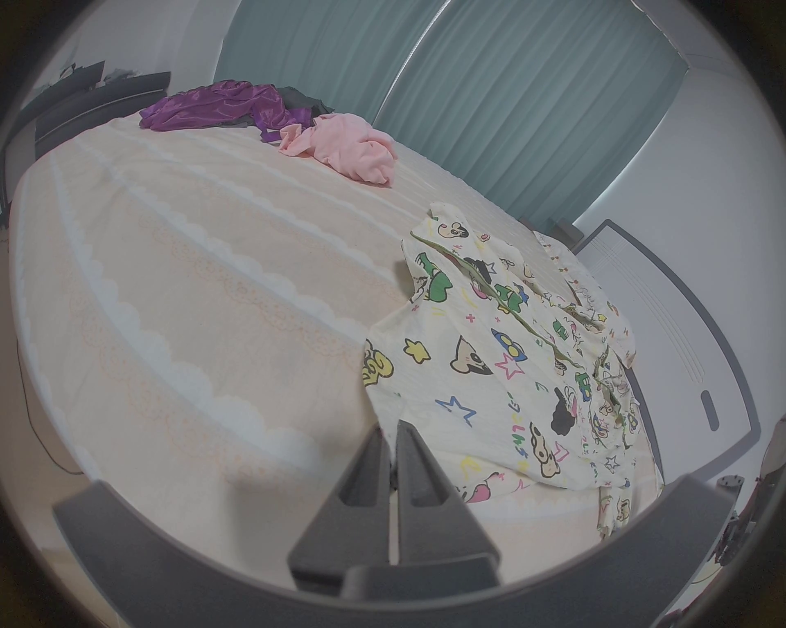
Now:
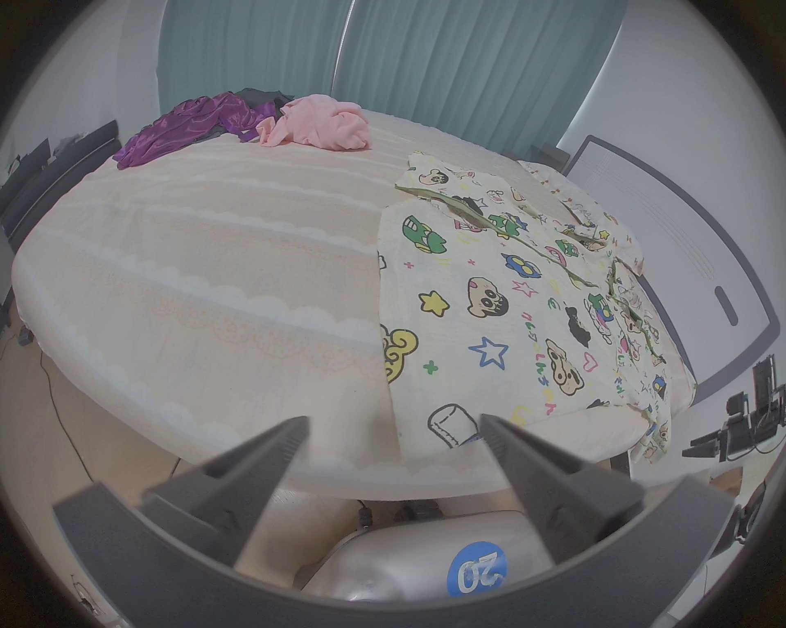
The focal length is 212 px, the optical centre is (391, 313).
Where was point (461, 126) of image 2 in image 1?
[488, 184]
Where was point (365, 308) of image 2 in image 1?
[308, 415]
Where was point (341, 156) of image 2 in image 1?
[356, 188]
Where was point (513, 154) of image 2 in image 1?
[530, 223]
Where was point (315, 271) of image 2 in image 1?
[262, 344]
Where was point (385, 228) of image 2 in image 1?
[370, 297]
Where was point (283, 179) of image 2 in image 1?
[280, 199]
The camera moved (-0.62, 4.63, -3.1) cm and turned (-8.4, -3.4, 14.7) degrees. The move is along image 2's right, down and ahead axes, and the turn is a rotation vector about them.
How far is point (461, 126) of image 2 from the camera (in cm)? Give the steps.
In image 1: (488, 184)
Lens distortion: too large to triangulate
Estimated depth ≈ 112.2 cm
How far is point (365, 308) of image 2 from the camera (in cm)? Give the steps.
In image 1: (308, 415)
Lens distortion: too large to triangulate
Estimated depth ≈ 13.2 cm
